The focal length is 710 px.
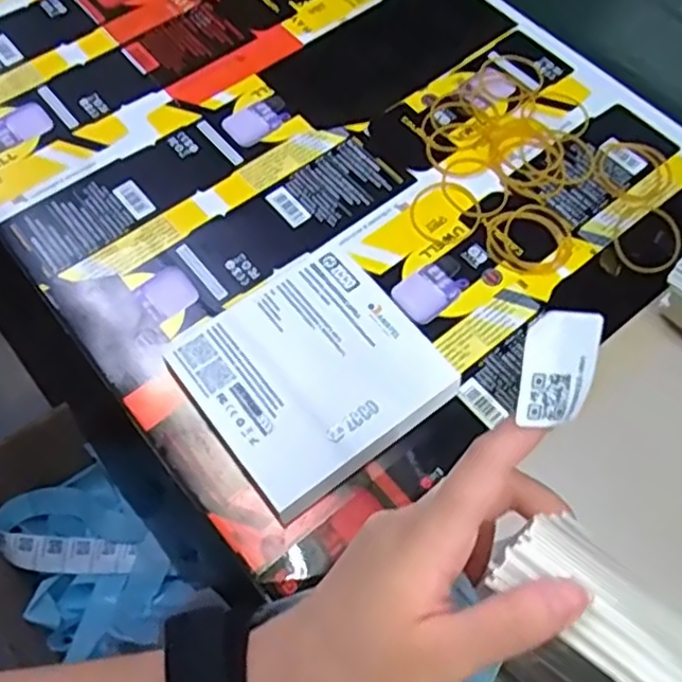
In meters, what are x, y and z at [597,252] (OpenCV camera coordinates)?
(0.159, -0.055, 0.440)

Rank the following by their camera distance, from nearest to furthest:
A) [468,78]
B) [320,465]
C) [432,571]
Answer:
[432,571] → [320,465] → [468,78]

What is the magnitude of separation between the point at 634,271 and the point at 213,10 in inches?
14.40

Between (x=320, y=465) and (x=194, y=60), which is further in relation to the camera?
(x=194, y=60)

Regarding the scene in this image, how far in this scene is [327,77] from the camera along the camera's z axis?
0.511m

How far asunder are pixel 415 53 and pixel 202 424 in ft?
1.033

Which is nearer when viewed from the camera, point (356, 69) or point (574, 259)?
point (574, 259)

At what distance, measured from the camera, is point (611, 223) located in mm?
450

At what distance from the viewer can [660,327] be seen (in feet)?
1.373

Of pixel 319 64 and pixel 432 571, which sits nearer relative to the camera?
pixel 432 571

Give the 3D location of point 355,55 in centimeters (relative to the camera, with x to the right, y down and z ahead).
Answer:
(1.0, -20.9, 52.2)

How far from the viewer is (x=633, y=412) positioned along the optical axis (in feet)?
1.344

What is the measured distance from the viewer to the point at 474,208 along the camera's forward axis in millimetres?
455

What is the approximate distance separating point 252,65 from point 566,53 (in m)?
0.229

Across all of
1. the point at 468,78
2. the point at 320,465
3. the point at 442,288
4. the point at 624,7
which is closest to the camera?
the point at 320,465

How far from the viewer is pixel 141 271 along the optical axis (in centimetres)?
43.4

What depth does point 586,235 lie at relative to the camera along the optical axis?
1.463 feet

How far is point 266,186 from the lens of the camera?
0.466 metres

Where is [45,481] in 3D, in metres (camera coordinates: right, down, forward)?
(-0.366, 0.173, 0.880)

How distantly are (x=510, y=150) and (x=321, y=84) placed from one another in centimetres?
14.3

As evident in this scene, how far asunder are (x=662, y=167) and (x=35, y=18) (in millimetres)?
467

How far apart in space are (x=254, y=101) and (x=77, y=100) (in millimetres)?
124

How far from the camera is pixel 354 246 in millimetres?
440
